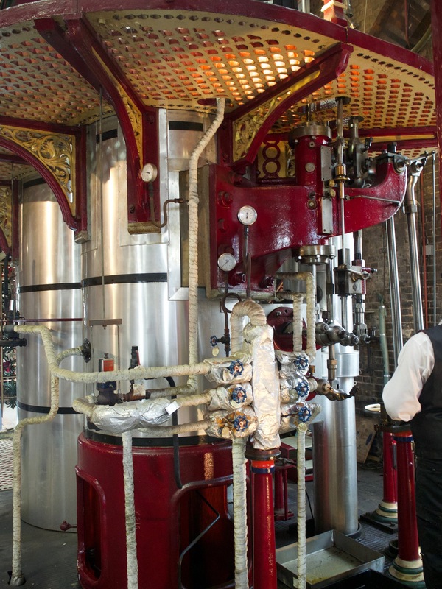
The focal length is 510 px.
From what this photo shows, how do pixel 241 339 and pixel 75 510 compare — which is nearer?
pixel 241 339

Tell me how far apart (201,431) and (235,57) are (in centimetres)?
203

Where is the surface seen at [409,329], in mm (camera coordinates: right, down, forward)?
(2030, 377, 5504)

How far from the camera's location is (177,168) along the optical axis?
120 inches

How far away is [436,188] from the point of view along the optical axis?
16.7ft

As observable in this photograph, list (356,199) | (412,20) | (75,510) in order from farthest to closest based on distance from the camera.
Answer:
(412,20) → (75,510) → (356,199)

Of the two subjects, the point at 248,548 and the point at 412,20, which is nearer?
the point at 248,548

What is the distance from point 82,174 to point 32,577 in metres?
2.70

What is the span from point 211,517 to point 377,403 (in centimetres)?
336

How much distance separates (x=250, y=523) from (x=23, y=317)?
9.30ft

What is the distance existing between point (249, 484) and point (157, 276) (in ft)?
4.34

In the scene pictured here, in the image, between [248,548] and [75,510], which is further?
[75,510]

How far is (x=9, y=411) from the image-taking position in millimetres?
9594

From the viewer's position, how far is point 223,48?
2.47m

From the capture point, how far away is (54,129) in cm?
345

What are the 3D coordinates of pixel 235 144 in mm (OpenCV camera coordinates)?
(88, -923, 3143)

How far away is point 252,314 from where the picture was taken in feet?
7.75

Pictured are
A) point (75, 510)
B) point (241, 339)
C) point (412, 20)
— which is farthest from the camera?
point (412, 20)

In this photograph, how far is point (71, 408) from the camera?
4242 millimetres

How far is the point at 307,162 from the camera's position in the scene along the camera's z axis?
311 centimetres

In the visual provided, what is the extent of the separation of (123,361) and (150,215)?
0.89m

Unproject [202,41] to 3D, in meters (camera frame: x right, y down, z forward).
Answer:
(-0.09, -1.19, 2.41)

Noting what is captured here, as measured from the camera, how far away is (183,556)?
292 cm
